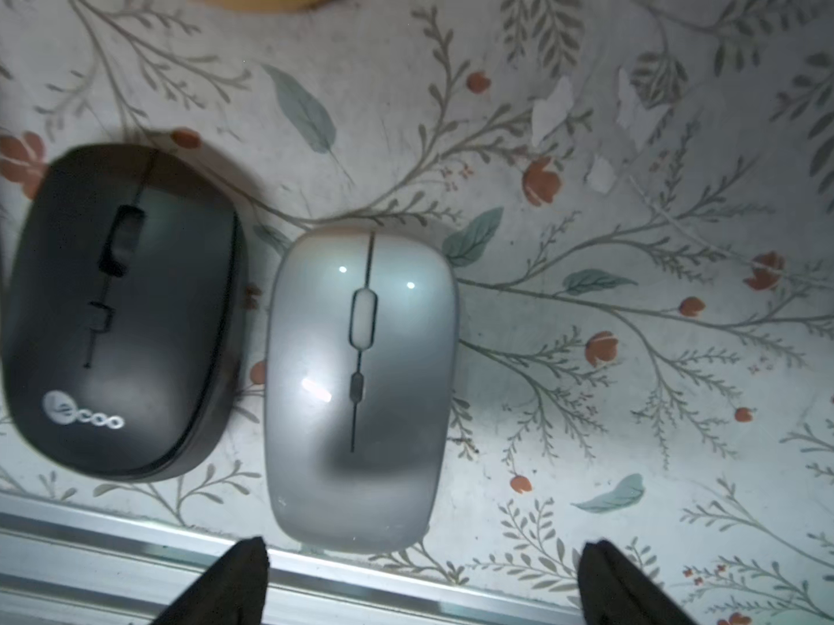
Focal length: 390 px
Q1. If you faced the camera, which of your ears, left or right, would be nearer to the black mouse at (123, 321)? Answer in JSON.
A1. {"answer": "right"}

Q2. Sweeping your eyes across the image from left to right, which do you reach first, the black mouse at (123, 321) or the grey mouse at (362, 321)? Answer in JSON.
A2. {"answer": "the black mouse"}

